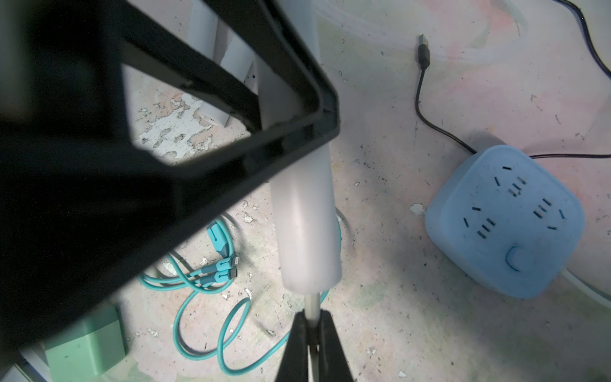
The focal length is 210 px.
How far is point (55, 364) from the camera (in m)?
0.169
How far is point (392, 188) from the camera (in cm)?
20.7
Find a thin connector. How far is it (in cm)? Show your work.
Pixel: (423, 44)
Endpoints: (423, 34), (424, 69)
Size in the image = √((424 − 423)² + (69 − 34)²) = 35 px
True size ≈ 3.8 cm
Distance = focal length × true size / size in the image = 210 × 3.8 / 35 = 22.8 cm
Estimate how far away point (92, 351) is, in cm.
17.0
